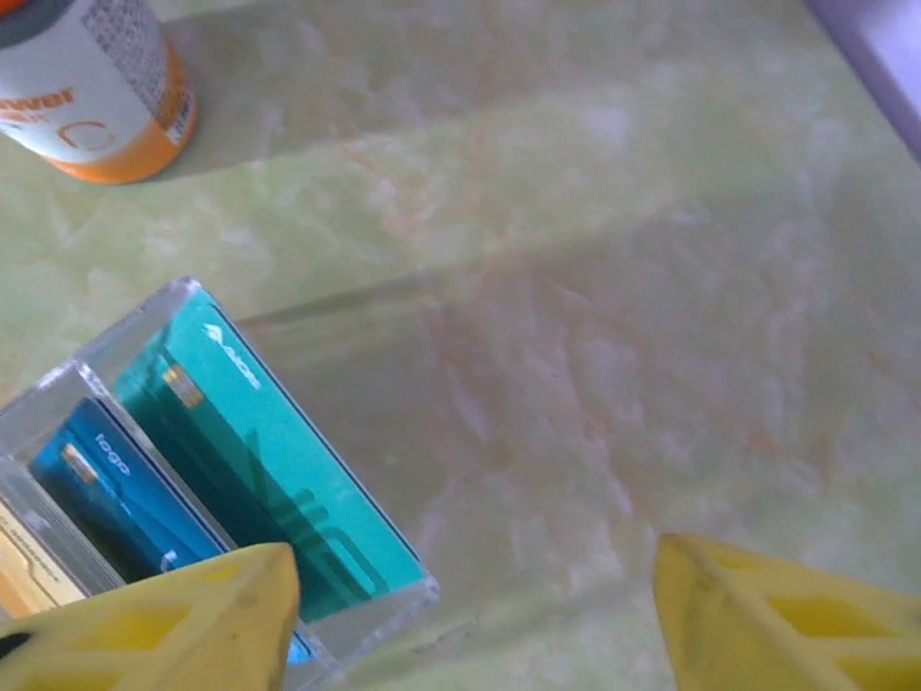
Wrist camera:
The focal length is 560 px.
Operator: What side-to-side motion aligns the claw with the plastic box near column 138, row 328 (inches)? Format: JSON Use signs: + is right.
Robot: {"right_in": -3}
